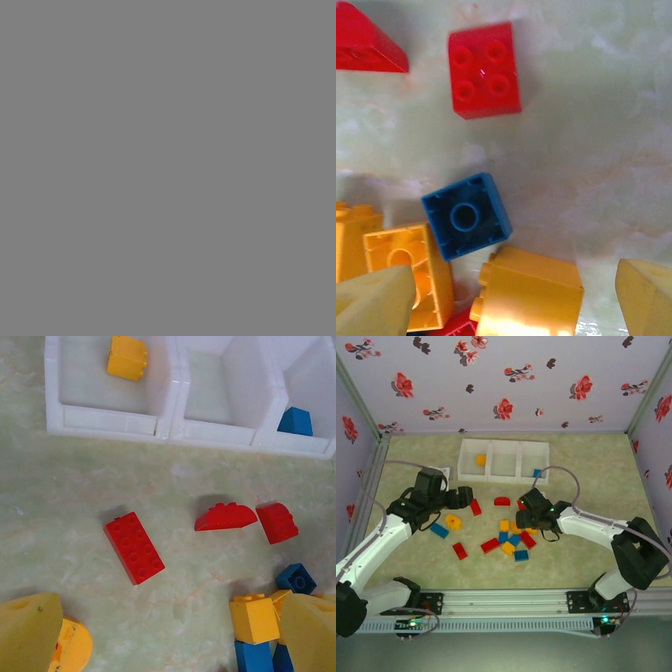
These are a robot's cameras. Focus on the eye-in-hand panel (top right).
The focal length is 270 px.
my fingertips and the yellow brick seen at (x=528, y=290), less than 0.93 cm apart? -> no
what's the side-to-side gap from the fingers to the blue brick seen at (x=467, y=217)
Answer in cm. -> left: 2.2 cm
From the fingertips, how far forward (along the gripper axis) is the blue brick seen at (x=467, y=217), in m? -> about 0.040 m
